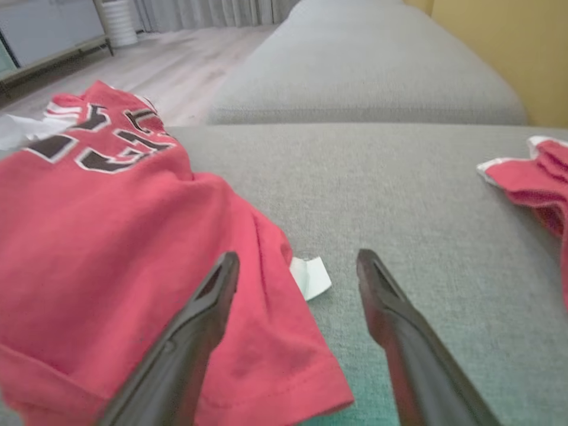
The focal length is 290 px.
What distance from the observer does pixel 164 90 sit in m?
1.711

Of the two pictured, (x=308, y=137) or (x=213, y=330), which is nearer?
(x=213, y=330)

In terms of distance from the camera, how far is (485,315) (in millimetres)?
136

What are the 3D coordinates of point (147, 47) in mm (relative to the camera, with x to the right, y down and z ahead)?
(-1230, -1496, 2761)

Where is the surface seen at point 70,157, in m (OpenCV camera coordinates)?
(-0.115, -0.030, 0.162)

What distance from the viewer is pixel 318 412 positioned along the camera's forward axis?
0.099 meters

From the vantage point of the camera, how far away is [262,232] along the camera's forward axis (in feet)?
0.558

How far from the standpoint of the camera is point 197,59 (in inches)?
87.08

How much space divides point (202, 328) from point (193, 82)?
1.959 m

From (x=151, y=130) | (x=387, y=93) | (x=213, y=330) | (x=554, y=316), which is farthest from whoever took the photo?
(x=387, y=93)

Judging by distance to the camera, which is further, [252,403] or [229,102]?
[229,102]

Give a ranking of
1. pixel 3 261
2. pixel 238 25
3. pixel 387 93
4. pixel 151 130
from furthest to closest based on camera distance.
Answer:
pixel 238 25 → pixel 387 93 → pixel 151 130 → pixel 3 261

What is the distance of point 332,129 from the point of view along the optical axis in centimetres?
32.1

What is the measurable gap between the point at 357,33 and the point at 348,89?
13.44 inches

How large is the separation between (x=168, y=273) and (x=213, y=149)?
0.195 metres

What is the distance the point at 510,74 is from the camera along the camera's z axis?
1.796 ft

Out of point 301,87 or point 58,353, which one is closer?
point 58,353

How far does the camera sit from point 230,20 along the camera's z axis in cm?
317.4

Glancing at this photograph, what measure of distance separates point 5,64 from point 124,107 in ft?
7.408

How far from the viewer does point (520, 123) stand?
18.06 inches

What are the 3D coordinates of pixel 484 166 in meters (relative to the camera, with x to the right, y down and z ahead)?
(0.157, -0.037, 0.225)

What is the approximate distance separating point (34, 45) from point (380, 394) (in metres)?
2.670

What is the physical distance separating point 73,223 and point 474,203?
0.767ft
